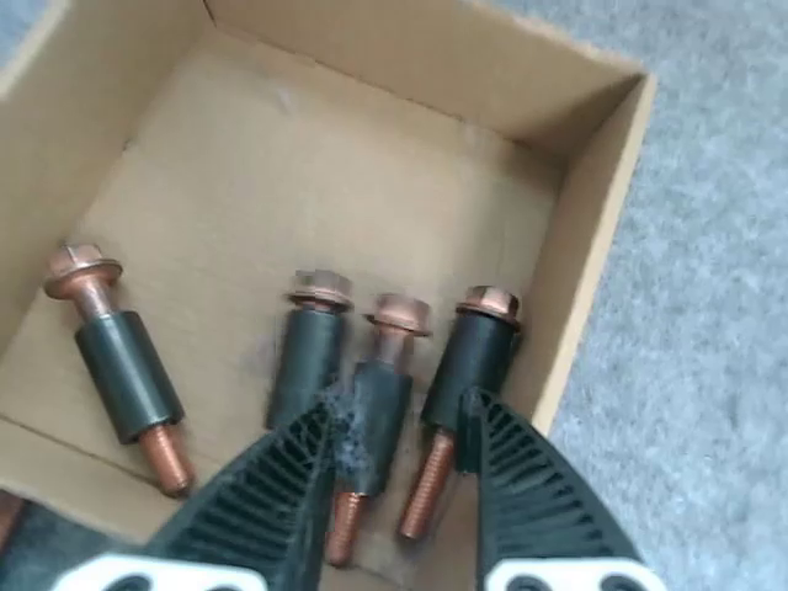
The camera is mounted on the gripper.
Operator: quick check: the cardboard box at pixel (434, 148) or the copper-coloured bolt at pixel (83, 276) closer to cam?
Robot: The copper-coloured bolt sits closer.
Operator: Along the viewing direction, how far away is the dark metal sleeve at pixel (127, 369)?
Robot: 15.3 cm or so.
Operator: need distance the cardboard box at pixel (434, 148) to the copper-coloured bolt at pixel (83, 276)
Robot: The distance is about 11.8 cm.
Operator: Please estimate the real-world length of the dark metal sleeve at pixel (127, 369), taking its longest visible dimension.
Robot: It's about 3.4 cm long.
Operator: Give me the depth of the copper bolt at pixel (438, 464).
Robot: 15.8 cm or so.
